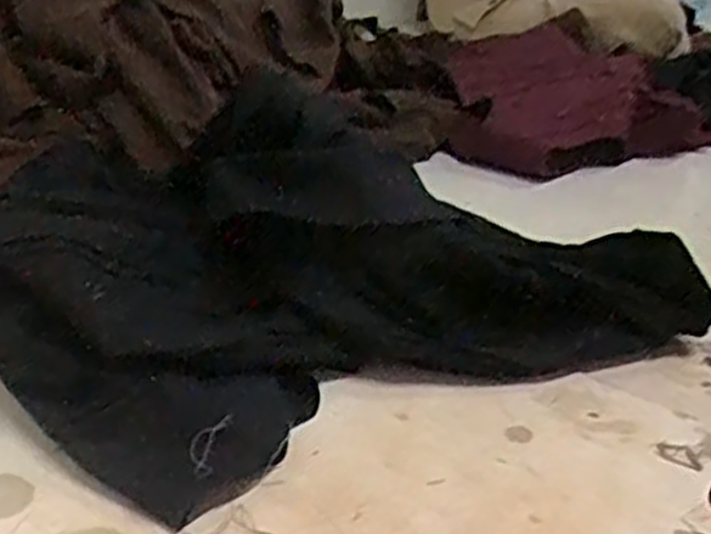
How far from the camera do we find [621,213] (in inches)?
42.67

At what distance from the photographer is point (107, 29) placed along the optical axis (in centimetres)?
101.0

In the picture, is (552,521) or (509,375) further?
(509,375)

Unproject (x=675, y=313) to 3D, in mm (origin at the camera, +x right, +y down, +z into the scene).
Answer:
(259, 38, 747)

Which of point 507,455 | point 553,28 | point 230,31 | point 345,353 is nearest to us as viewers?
point 507,455

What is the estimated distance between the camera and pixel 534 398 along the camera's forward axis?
66.1 centimetres

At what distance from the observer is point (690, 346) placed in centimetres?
76.7

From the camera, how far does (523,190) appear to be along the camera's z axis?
1127 millimetres

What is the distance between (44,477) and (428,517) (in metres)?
0.225

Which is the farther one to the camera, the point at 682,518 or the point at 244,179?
the point at 244,179

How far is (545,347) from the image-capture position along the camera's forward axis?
0.724 metres

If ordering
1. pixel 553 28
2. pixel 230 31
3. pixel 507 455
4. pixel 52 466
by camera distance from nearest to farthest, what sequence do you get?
pixel 52 466 < pixel 507 455 < pixel 230 31 < pixel 553 28

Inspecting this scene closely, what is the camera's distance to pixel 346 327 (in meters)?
0.668

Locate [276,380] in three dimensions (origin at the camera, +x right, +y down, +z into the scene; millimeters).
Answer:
(-52, 75, 595)

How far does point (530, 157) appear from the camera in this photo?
45.43 inches

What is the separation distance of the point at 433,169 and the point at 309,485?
2.380 ft

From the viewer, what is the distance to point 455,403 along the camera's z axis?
64.4cm

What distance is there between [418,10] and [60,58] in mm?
1258

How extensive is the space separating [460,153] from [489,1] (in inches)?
32.63

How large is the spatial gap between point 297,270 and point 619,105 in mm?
685

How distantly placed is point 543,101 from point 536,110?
0.73 inches

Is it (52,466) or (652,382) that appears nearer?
(52,466)

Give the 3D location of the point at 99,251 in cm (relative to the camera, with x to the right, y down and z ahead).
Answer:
(-17.4, -1.1, 60.5)
